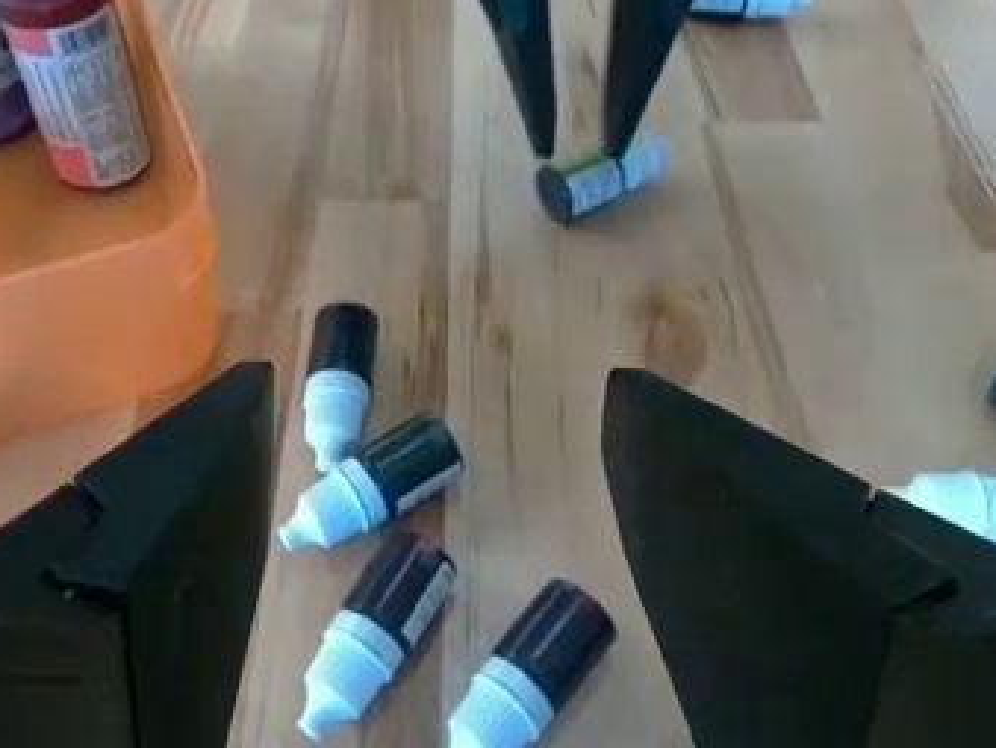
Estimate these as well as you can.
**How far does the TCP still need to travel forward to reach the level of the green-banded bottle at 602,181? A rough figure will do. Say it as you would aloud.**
Twenty centimetres.

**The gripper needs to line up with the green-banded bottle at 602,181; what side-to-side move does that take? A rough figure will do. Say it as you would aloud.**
Right seven centimetres.

